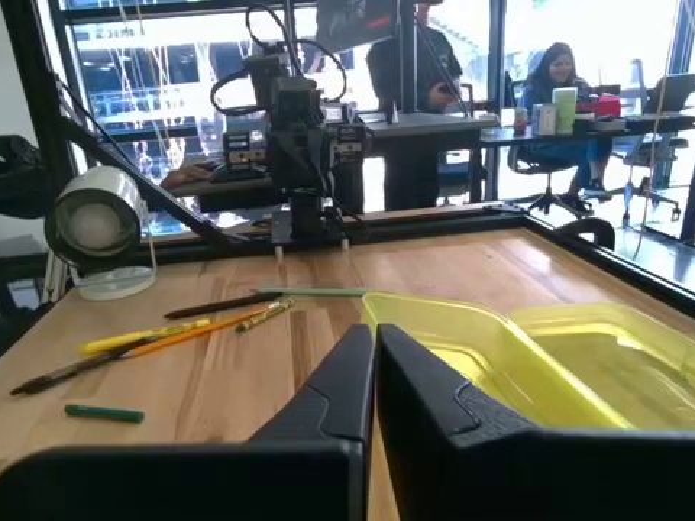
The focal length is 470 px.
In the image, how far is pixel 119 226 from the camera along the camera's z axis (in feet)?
1.924

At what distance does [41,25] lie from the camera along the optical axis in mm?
613

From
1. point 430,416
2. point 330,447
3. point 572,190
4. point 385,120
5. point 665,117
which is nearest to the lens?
point 330,447

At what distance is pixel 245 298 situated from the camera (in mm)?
585

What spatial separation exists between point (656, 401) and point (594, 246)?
321 millimetres

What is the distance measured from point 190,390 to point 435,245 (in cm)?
45.6

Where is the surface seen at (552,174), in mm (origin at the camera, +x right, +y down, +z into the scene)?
(1257, -530, 2928)

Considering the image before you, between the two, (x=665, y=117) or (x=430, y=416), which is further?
(x=665, y=117)

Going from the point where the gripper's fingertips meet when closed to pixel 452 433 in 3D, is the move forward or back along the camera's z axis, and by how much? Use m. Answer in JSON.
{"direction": "back", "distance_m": 0.050}

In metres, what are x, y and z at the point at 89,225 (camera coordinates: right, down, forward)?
(-0.325, -0.045, 0.574)

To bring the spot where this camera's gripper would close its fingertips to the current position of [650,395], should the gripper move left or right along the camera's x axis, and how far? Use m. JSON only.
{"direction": "right", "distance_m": 0.235}

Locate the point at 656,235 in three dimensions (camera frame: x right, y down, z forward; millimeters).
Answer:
(2018, -166, 3125)

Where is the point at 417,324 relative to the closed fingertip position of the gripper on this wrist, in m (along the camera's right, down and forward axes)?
(0.057, 0.039, 0.317)

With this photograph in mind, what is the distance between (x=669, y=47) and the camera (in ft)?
9.918

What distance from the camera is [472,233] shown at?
0.791m

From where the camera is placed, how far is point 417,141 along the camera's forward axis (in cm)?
111.7

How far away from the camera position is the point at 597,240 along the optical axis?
0.690m

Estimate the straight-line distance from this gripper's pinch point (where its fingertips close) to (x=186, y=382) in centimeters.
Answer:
36.7

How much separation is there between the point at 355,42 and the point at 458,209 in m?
0.629

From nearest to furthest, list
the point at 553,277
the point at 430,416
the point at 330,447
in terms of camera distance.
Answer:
the point at 330,447
the point at 430,416
the point at 553,277

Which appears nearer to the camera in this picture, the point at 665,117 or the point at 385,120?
the point at 385,120

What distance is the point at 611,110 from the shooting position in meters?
2.386

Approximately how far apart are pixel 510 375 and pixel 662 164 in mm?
3207

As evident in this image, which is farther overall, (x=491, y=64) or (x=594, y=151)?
(x=491, y=64)

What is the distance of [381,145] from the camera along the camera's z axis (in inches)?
43.36

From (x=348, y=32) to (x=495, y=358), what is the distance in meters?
1.094

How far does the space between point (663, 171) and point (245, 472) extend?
3.613 meters
